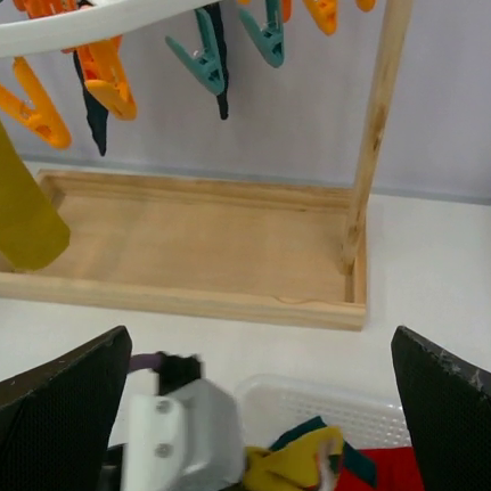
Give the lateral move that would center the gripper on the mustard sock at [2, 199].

28.4 cm left

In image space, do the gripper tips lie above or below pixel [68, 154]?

below

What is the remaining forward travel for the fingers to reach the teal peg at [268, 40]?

25.3 cm

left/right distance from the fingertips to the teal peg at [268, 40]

0.3 cm right

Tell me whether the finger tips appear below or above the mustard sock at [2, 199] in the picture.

below

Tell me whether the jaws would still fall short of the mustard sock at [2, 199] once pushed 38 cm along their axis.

no

